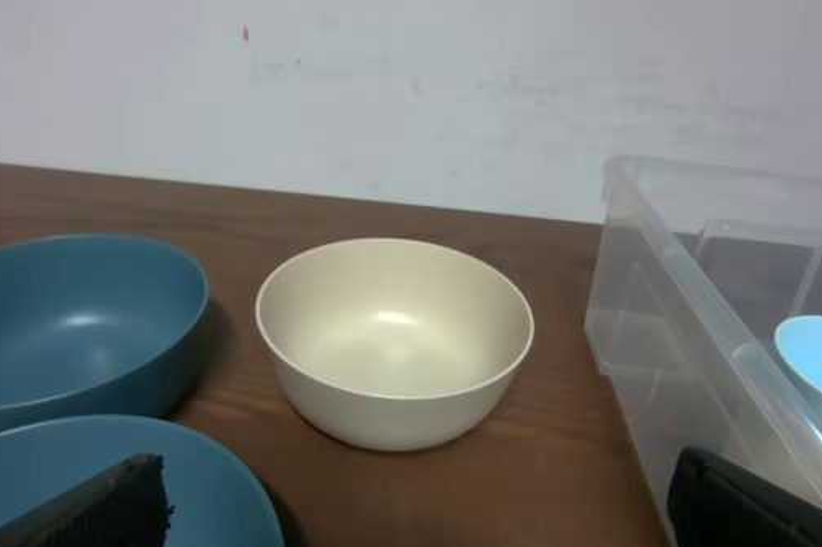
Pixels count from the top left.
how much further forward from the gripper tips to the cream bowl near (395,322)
I'd say 0.269 metres.
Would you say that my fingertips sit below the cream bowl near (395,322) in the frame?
Yes.
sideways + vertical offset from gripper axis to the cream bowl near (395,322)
It's 0.009 metres left and 0.120 metres down.
